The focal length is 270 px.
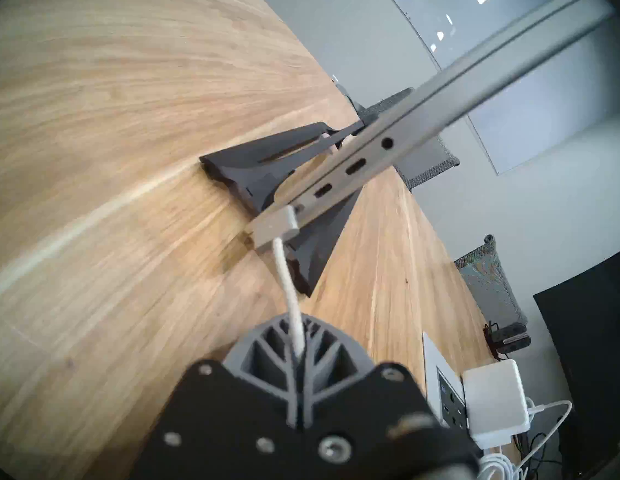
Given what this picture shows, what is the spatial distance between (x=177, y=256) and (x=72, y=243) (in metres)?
0.04

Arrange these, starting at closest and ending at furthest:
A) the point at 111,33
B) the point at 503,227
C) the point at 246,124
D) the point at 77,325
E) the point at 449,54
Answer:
1. the point at 77,325
2. the point at 111,33
3. the point at 246,124
4. the point at 449,54
5. the point at 503,227

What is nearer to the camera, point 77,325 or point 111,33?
point 77,325

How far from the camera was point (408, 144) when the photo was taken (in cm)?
8.3

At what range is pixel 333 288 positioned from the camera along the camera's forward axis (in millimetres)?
188

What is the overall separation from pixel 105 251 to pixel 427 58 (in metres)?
2.42

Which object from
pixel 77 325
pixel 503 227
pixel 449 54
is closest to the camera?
pixel 77 325

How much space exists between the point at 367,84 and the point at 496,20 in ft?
3.70

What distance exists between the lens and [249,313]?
0.396ft

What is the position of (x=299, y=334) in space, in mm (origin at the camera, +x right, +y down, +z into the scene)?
(-4, 33, 92)

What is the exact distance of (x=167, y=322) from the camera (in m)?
0.09

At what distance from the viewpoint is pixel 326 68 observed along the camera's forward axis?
200.5 cm

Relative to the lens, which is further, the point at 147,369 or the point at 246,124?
the point at 246,124

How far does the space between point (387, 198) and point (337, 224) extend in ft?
0.85

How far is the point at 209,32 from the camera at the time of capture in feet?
0.73

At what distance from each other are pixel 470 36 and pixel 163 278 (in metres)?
2.56

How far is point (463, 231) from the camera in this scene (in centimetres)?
237.5

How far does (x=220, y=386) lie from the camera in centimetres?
6.0

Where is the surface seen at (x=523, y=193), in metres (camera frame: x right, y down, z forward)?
(1.805, -0.392, 2.075)

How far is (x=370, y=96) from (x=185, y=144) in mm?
2270

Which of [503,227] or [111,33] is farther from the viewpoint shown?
[503,227]

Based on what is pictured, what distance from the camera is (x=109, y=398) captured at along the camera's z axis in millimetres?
65

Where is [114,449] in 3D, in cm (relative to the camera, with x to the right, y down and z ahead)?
(-5.5, 6.0, 5.8)
